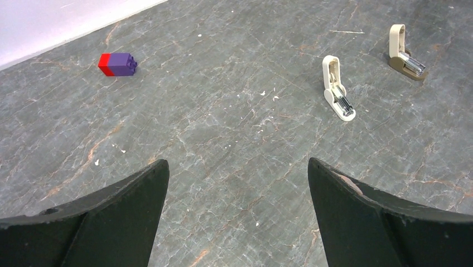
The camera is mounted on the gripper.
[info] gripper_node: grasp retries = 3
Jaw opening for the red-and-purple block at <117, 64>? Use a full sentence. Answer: The true width of the red-and-purple block at <117, 64> is 45 mm.
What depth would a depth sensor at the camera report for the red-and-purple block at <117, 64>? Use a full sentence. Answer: Along the camera's viewing axis, the red-and-purple block at <117, 64> is 457 mm out.
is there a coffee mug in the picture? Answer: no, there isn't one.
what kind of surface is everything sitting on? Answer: it's a dark grey, stone-look surface with white and brownish veins.
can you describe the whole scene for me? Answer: two dark gripper fingers reach in from the bottom over a grey, marble-patterned surface. a small red and purple block sits at the upper left, and two small off-white items with dark metallic parts are at the upper right. a white area fills the top left corner.
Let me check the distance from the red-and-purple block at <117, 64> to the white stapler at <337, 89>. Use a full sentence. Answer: The red-and-purple block at <117, 64> and the white stapler at <337, 89> are 407 mm apart.
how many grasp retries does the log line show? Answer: the log line shows 3 grasp retries.
